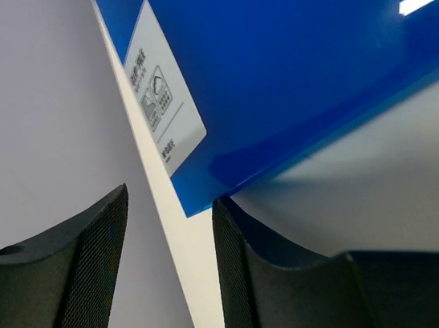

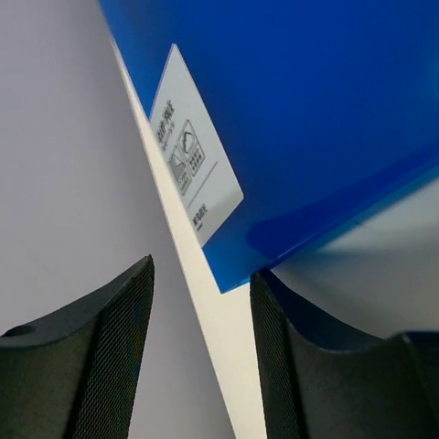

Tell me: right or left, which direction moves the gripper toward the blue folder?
Right
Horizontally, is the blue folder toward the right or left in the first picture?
Right
